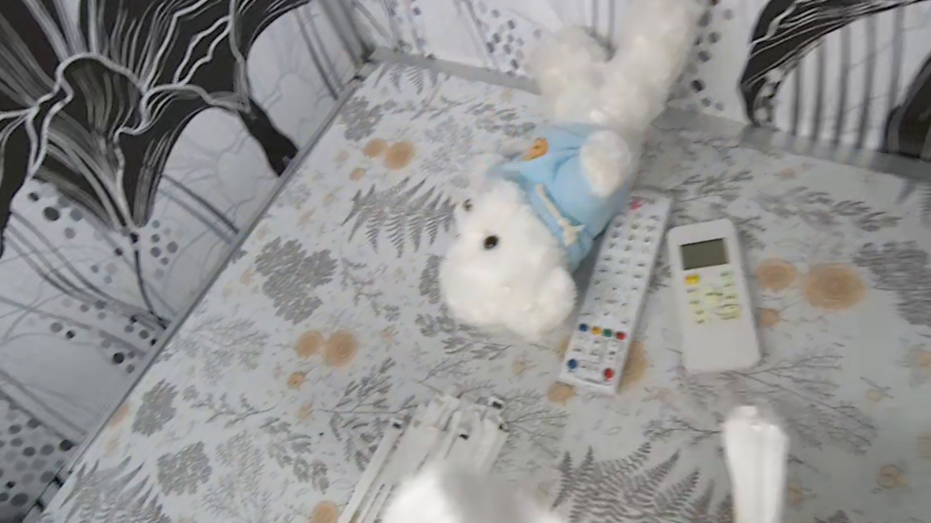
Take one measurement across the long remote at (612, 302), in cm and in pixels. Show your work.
Real size ≈ 17.7 cm
Endpoints: (585, 388), (648, 194)
Size in pixels = sqrt((648 - 585)^2 + (388 - 194)^2) = 204 px
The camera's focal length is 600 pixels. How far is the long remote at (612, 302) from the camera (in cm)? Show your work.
Depth = focal length * real size / size in pixels = 600 * 17.7 / 204 = 52.1 cm
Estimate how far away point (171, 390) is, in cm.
66.3
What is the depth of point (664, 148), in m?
0.58
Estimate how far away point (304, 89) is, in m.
0.82
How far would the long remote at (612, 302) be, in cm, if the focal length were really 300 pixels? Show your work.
Depth = focal length * real size / size in pixels = 300 * 17.7 / 204 = 26.0 cm
